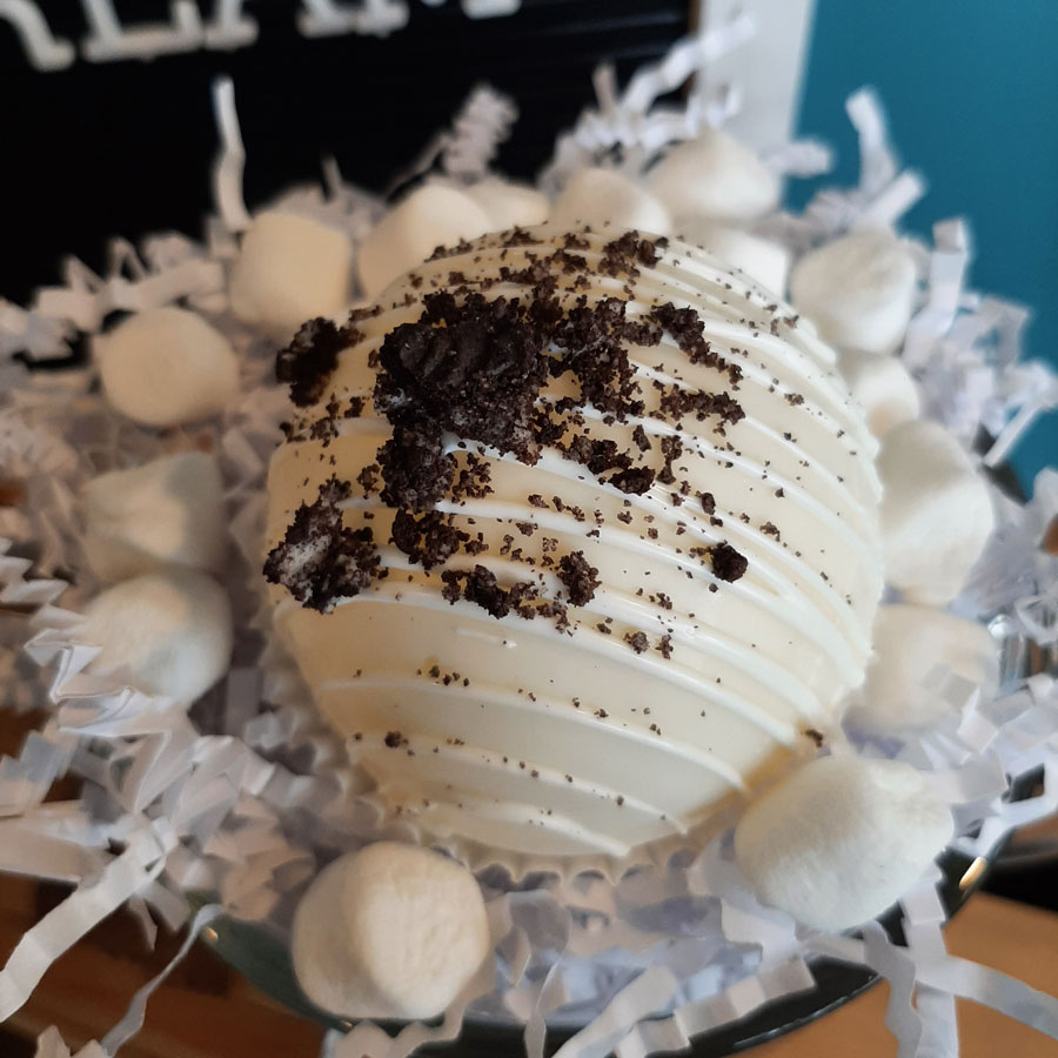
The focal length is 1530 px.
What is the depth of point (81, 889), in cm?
11.6
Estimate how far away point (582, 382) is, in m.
0.106
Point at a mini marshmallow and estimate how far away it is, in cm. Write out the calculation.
Position in the image: (841, 838)
Opposite edges: (742, 871), (946, 805)
Apparent span = sqrt((946 - 742)**2 + (871 - 805)**2) = 214 px
Real span ~ 1.5 cm
Distance from the camera = focal length * real span / apparent span = 1530 * 1.5 / 214 = 10.7 cm
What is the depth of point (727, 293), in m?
0.117
